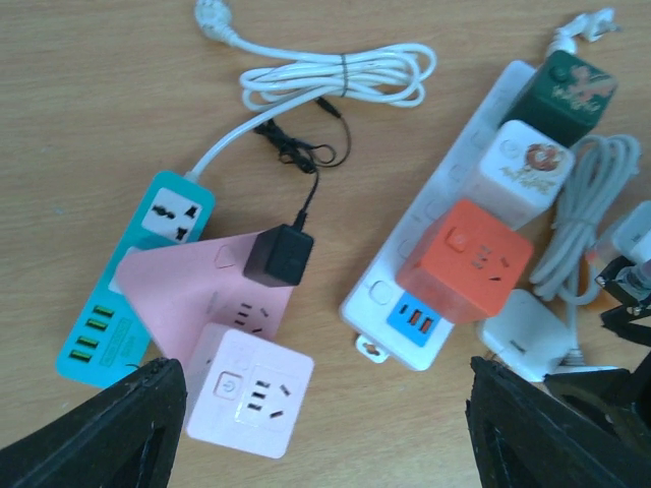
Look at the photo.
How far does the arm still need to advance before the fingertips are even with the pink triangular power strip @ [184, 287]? I'd say 15.7 centimeters.
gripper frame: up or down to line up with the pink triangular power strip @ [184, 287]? Move down.
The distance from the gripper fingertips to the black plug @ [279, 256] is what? It measures 15.4 centimeters.
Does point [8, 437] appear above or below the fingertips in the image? In the image, point [8, 437] is below the fingertips.
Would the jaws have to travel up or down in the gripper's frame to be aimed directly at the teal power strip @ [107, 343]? You'd move down.
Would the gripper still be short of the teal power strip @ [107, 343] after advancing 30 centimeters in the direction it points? no
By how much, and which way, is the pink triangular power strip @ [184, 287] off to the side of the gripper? It's 9.7 centimeters left.
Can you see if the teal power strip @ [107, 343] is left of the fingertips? yes
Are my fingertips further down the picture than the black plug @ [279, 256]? Yes.
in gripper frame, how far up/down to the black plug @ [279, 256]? It's 4.4 centimeters down.
